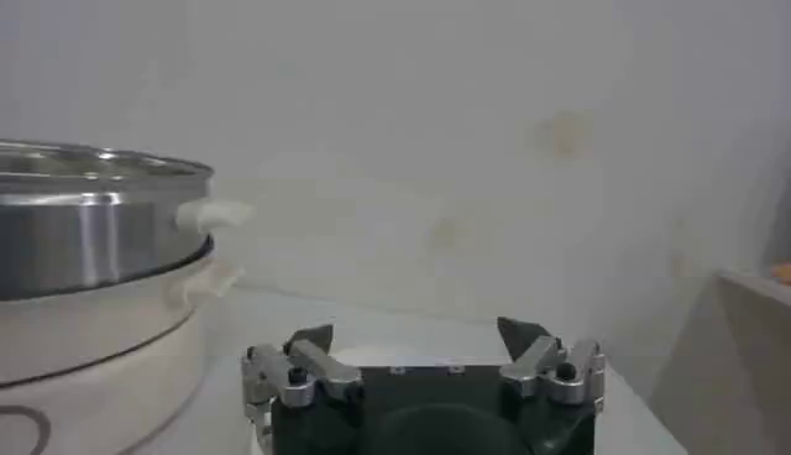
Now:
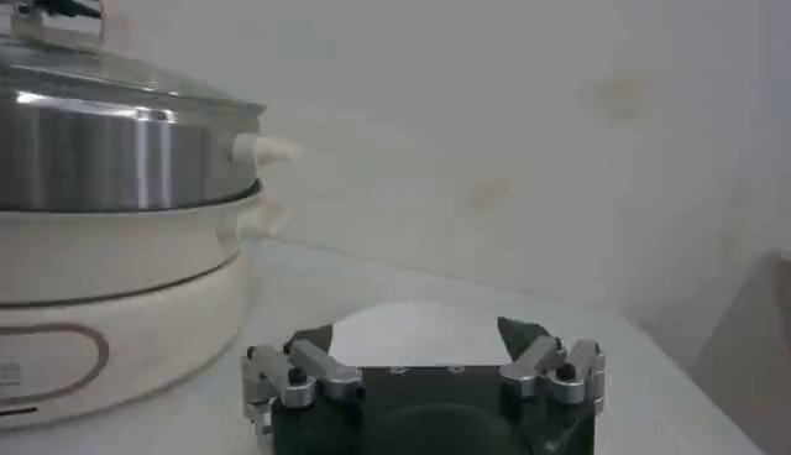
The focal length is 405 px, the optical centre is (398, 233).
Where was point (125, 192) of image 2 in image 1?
[68, 273]
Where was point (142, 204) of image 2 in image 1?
[87, 283]
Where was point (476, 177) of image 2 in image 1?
[435, 216]
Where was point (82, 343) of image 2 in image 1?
[22, 424]
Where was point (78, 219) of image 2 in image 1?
[20, 304]
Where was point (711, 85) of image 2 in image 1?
[645, 122]
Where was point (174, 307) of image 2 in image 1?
[125, 375]
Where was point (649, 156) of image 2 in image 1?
[595, 188]
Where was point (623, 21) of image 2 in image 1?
[560, 67]
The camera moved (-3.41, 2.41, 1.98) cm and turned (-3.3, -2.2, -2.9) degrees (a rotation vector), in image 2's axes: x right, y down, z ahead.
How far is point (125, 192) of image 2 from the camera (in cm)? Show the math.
In image 1: (68, 273)
Lens distortion: small
With the camera's turn undone = (68, 273) rotated by (3.3, 2.2, 2.9) degrees = (93, 233)
Shift in y = 233 - 192 = 41 px
Pixels from centre = 233 - 233 = 0 px
Depth = (focal length · move down - pixels from centre · move ahead) / shift = (405 · 2.41 - 0 · 1.98) / 41 = (976.05 - 0) / 41 = 976.05 / 41 = 23.8 cm
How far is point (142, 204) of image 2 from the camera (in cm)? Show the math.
In image 1: (87, 283)
Lens distortion: small
With the camera's turn undone = (87, 283) rotated by (3.3, 2.2, 2.9) degrees = (111, 244)
Shift in y = 244 - 204 = 40 px
Pixels from centre = 244 - 233 = 11 px
Depth = (focal length · move down - pixels from centre · move ahead) / shift = (405 · 2.41 - 11 · 1.98) / 40 = (976.05 - 21.78) / 40 = 954.27 / 40 = 23.9 cm
